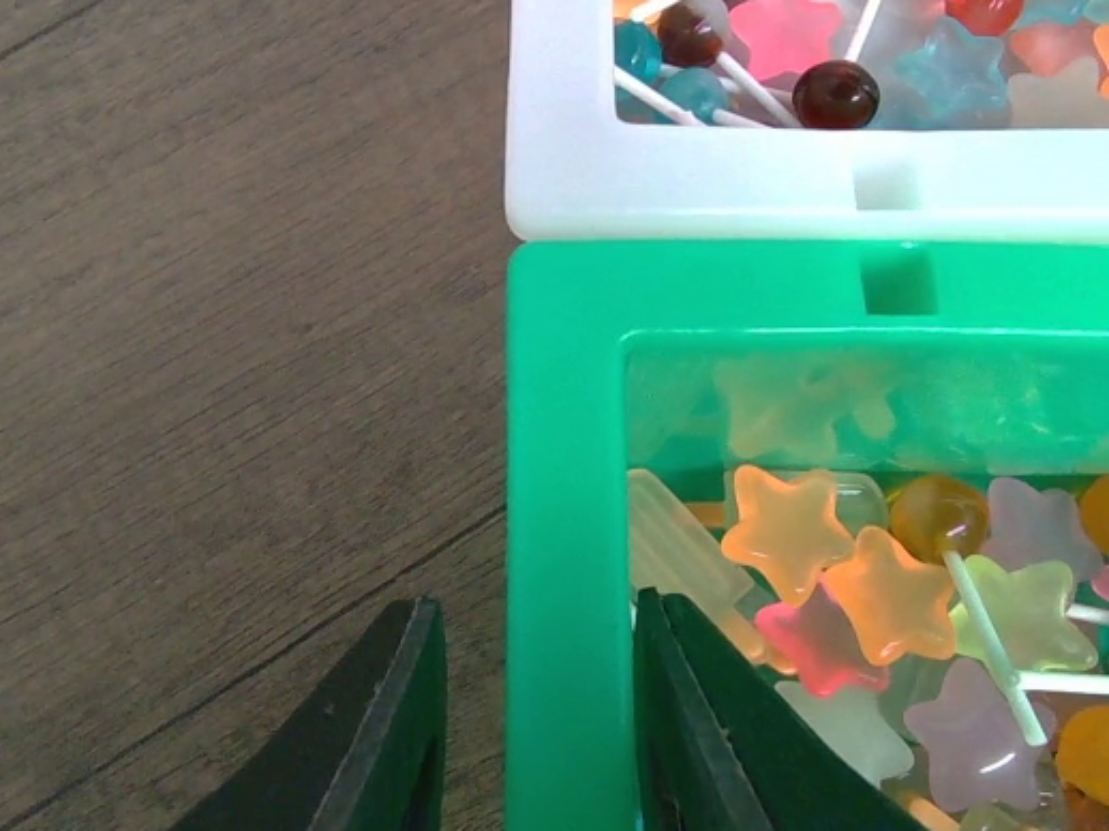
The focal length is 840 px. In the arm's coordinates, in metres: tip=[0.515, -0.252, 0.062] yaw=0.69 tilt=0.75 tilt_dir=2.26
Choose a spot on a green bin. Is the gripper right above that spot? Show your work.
Green bin: at (570, 463)
Where the gripper would land: (540, 647)
Error right in the image ≈ 0.003 m
Error up in the image ≈ 0.016 m
Image right, in the arm's axes = (cos(yaw), sin(yaw)) = (cos(0.69), sin(0.69)) = (0.771, 0.637)
Image up, in the arm's axes = (-sin(yaw), cos(yaw)) = (-0.637, 0.771)
Move = error right * image right + error up * image up = 0.003 * (0.771, 0.637) + 0.016 * (-0.637, 0.771) = (-0.008, 0.014) m
Goal = tip + move = (0.515, -0.252) + (-0.008, 0.014) = (0.507, -0.238) m
Distance to move = sqrt((-0.008)^2 + 0.014^2) = 0.016 m
Lined up (within 0.02 m)? 0.016 < 0.02, so yes
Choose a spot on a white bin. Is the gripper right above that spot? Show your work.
White bin: at (559, 35)
Where the gripper would land: (540, 647)
Error right in the image ≈ 0.002 m
Error up in the image ≈ 0.061 m
Image right, in the arm's axes = (cos(yaw), sin(yaw)) = (cos(0.69), sin(0.69)) = (0.771, 0.637)
Image up, in the arm's axes = (-sin(yaw), cos(yaw)) = (-0.637, 0.771)
Move = error right * image right + error up * image up = 0.002 * (0.771, 0.637) + 0.061 * (-0.637, 0.771) = (-0.037, 0.048) m
Goal = tip + move = (0.515, -0.252) + (-0.037, 0.048) = (0.478, -0.204) m
Distance to move = sqrt((-0.037)^2 + 0.048^2) = 0.061 m
Lined up (within 0.02 m)? 0.061 >= 0.02, so no
